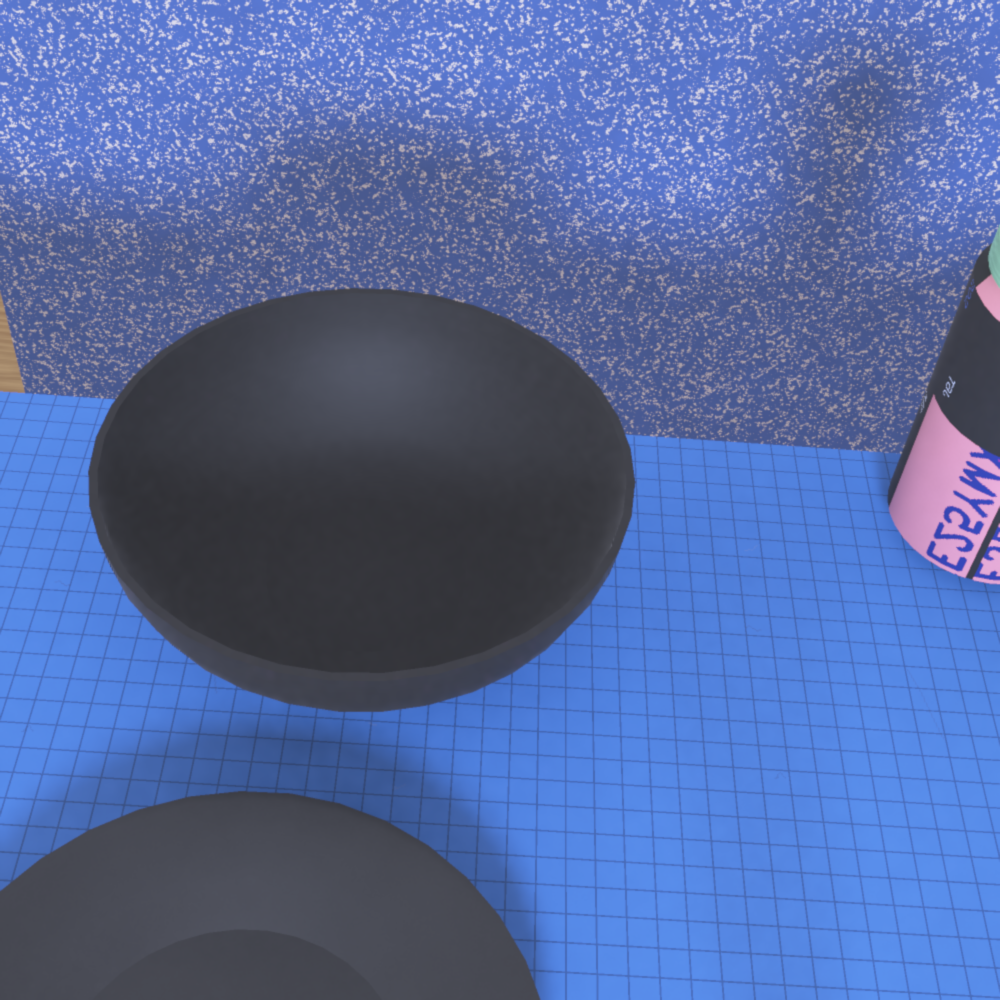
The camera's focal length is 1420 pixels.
Check: the bowl @ 361,497 nearer than 40 cm to camera? True or false?
false

How much larger is the depth of the spot at pixel 556,327 than that of the spot at pixel 167,900? (in cm)
56.9 cm

Is the spot at pixel 553,546 less than 130 cm out from the lens? True or false?
true

